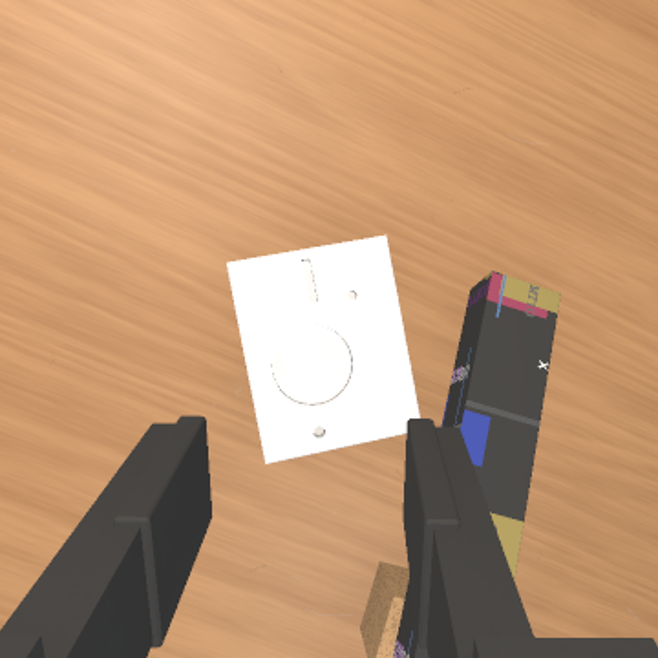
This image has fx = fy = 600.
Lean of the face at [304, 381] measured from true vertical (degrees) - 90°
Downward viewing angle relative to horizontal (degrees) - 86°
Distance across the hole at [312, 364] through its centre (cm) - 5cm
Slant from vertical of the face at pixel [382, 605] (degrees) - 2°
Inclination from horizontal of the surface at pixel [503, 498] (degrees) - 15°
